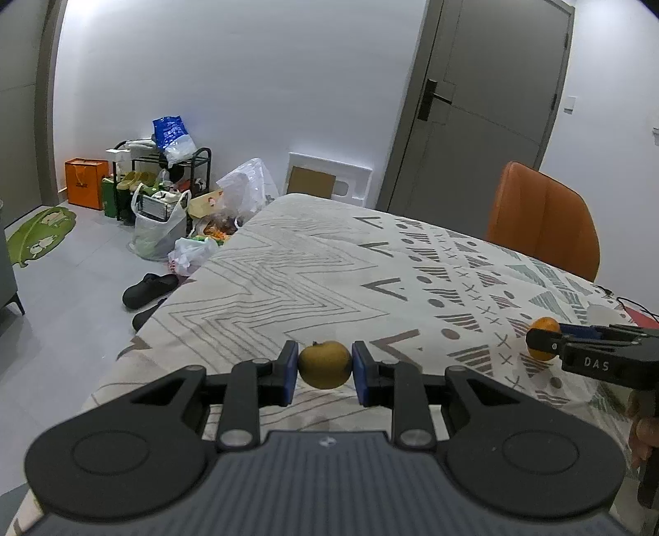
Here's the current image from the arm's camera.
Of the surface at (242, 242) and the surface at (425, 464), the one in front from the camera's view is the surface at (425, 464).
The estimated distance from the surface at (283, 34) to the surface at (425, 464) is 1.752 meters.
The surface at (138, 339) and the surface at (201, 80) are 1.744 meters apart.
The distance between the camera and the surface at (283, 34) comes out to 1.215 meters.
